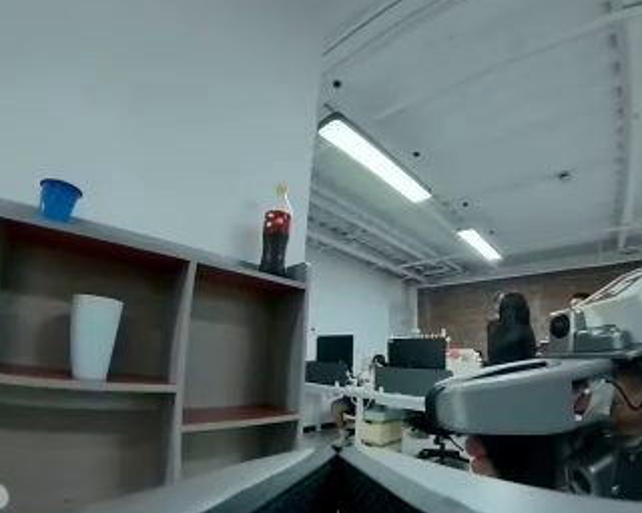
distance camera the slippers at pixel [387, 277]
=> I don't see any slippers in this image.
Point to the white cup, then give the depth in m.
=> [99, 335], 0.39 m
